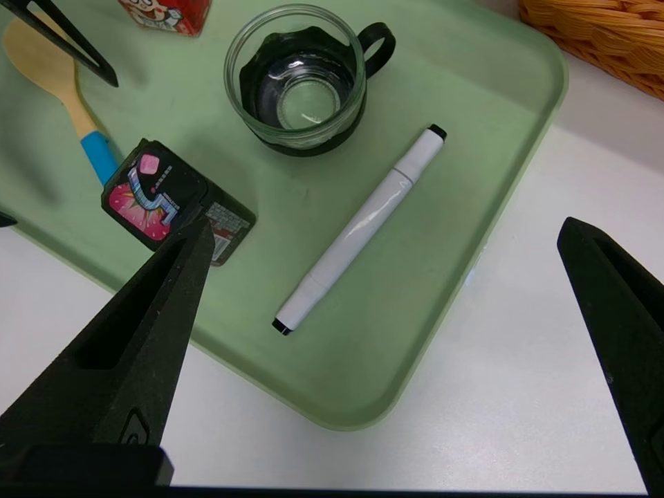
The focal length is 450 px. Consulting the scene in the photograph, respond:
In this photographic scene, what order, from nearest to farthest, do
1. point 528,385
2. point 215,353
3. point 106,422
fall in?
point 106,422 < point 528,385 < point 215,353

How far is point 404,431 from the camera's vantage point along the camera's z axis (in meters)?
0.259

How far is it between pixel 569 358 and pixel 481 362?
5.1 cm

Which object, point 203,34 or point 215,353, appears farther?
point 203,34

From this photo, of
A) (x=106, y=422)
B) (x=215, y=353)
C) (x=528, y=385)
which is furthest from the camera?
(x=215, y=353)

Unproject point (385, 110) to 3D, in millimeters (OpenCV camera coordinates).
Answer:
(34, -88, 286)

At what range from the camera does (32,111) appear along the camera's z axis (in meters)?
0.313

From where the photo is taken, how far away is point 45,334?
0.961ft

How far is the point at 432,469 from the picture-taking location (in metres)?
0.254

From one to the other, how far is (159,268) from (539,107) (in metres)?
0.260

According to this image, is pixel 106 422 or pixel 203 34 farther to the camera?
pixel 203 34

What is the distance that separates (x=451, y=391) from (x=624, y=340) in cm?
18.7

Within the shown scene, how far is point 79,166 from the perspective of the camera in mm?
303

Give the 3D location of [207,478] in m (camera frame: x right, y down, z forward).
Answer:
(-0.074, 0.138, 0.268)

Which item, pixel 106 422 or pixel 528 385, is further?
pixel 528 385

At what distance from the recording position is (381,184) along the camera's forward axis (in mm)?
265

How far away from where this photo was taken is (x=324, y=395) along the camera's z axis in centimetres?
26.6

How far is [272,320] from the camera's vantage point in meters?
0.275

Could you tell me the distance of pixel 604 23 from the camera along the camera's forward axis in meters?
0.194

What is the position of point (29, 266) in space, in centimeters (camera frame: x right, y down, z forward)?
(-20.0, 1.2, 30.1)

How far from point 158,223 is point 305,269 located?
0.319 ft

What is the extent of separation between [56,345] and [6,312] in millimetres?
42

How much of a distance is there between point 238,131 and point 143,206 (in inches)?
4.19
